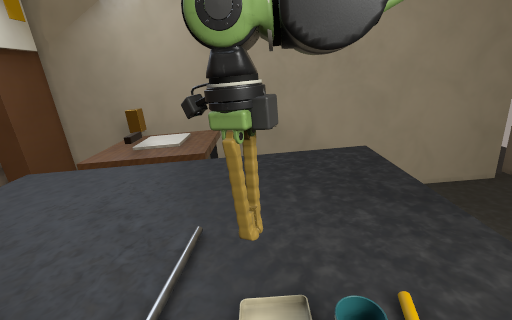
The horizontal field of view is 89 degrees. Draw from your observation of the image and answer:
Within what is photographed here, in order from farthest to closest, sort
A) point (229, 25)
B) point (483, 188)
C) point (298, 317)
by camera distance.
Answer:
point (483, 188) → point (298, 317) → point (229, 25)

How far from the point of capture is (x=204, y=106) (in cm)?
33.9

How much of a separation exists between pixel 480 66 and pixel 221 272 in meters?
2.957

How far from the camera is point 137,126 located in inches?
81.70

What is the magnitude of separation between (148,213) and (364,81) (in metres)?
2.217

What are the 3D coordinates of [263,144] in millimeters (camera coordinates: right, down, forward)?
(75, -154, 2588)

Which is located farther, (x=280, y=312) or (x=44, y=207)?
(x=44, y=207)

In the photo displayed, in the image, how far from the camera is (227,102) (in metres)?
0.272

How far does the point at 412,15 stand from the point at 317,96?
101.9 centimetres

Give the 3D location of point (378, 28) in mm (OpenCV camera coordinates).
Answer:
(1064, -1142, 2256)

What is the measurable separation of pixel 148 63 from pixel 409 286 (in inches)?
98.27

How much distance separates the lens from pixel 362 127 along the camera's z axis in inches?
99.72

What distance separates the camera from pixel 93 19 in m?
2.234

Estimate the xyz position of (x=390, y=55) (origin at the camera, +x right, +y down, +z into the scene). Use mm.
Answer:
(1204, -935, 2325)

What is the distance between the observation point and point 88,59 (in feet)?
7.665

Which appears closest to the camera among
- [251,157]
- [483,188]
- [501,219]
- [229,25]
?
[229,25]

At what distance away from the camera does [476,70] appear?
2365 mm

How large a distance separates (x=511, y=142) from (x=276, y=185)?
306.1 cm

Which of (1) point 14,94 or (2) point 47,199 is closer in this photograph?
(2) point 47,199

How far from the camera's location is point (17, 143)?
6.786 ft

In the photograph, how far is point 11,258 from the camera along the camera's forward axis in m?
0.743

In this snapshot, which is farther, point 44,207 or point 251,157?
point 44,207

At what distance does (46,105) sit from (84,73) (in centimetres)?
44.9
